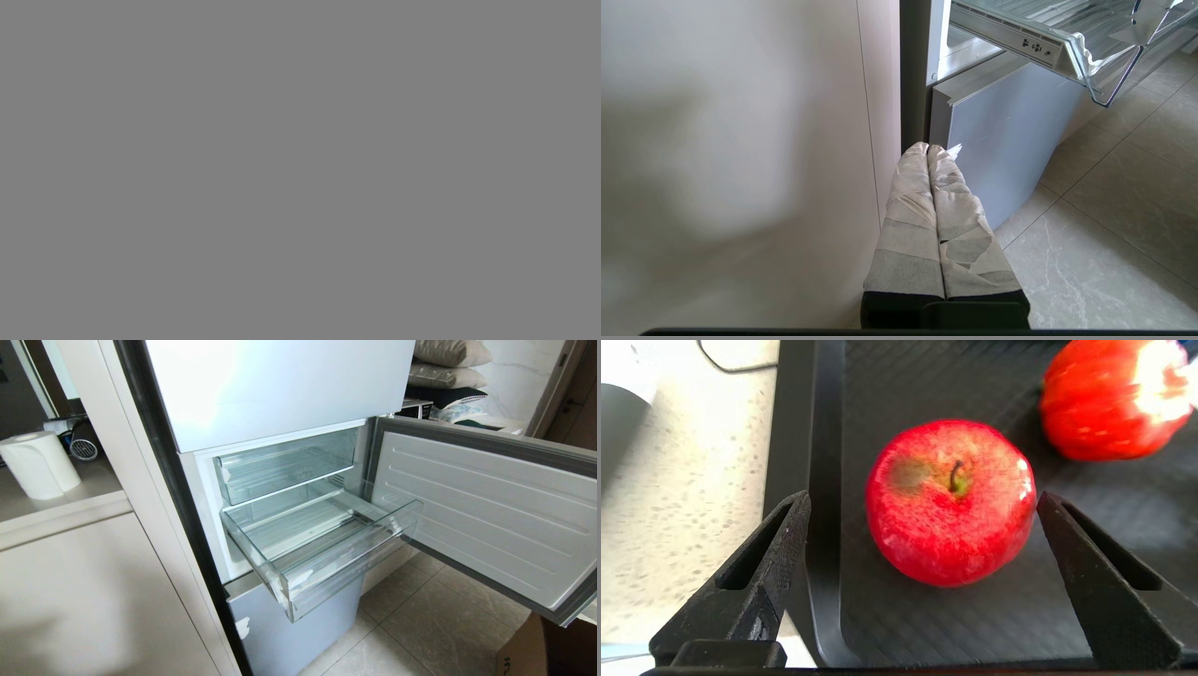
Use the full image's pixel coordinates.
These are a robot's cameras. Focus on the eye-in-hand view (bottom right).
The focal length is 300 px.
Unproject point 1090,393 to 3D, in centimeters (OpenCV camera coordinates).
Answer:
(9.8, -5.9, 15.3)

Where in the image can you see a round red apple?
[951, 502]

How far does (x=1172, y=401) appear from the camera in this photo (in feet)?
0.488

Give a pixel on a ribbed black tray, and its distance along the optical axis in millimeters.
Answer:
[927, 629], 173 millimeters

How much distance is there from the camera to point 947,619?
0.174m

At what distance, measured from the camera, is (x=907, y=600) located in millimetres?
178

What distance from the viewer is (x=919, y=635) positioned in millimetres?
172

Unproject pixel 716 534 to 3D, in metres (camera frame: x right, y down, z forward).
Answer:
(-0.119, 0.017, 0.195)

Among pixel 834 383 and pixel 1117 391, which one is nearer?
pixel 1117 391

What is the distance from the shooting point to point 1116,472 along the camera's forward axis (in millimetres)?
200

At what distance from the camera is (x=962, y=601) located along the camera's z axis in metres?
0.177

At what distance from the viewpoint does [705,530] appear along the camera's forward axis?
0.196 metres

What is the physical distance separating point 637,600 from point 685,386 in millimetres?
160

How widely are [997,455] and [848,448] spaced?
0.123m

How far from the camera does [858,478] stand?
0.204 metres

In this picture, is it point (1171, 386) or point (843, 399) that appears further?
point (843, 399)

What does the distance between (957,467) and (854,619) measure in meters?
0.111

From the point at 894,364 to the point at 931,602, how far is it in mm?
177
